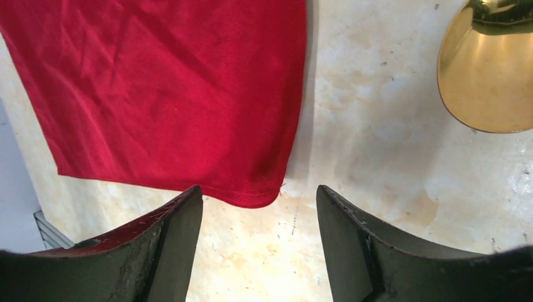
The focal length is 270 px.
<question>What is the Euclidean distance from the gripper fingertips to the cloth near 163,78 in mm? Number only.</question>
<answer>135</answer>
<question>to reach the gold spoon near 485,56 do the jaws go right? Yes or no?</question>
<answer>yes</answer>
<question>After going 20 mm forward, am I still short of the gold spoon near 485,56? Yes or no?</question>
<answer>no</answer>
